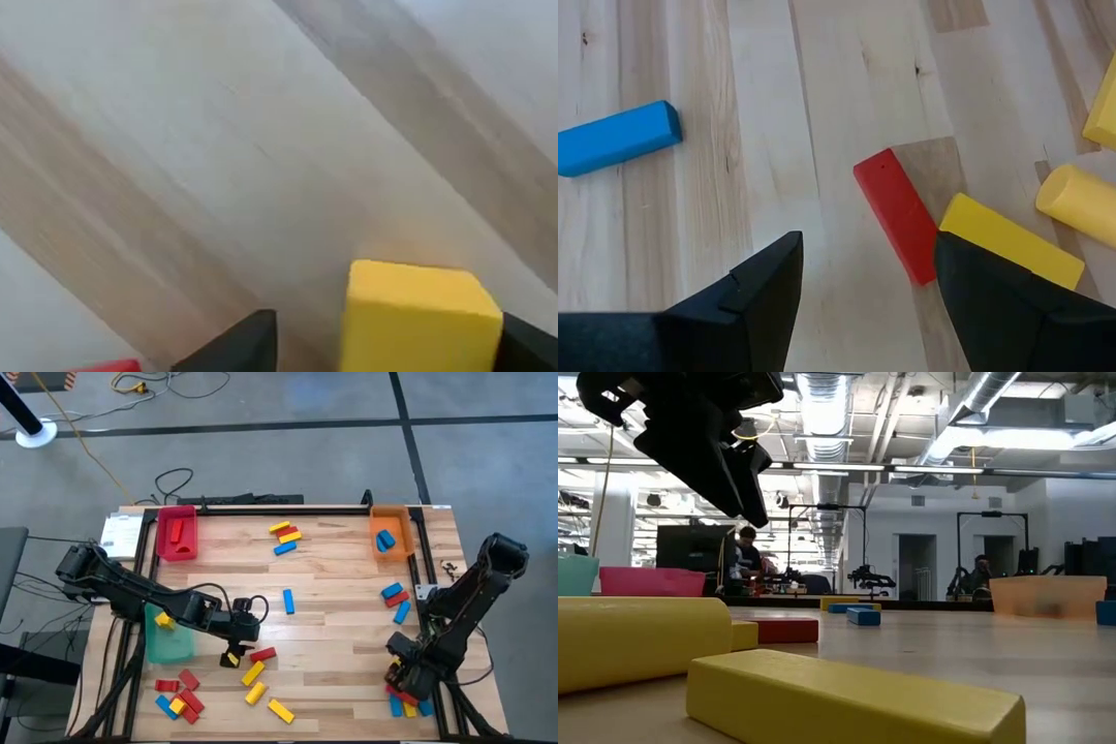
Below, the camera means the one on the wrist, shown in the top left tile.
Prompt: distance camera the yellow block at 421,366
Report lengths in inches. Leave out the unit.
Response: 3.6

